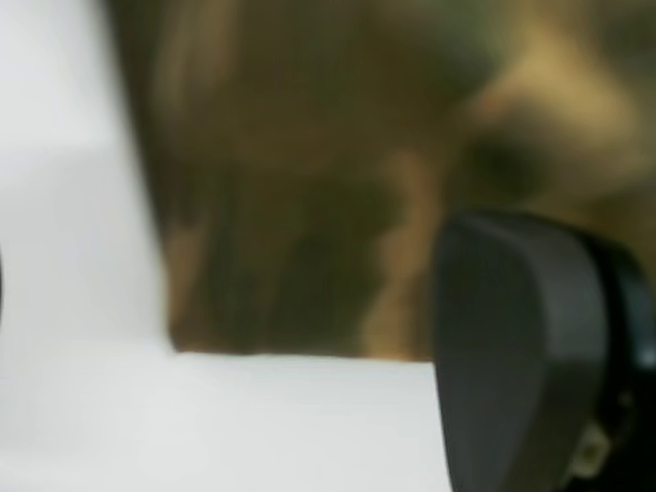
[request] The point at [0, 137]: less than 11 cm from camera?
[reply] nope
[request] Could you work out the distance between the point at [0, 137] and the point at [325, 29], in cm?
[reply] 7.1 cm
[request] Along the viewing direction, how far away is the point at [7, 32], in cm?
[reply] 14.5 cm
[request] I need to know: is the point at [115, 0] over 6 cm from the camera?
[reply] yep
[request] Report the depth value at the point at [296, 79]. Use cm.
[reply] 14.2 cm
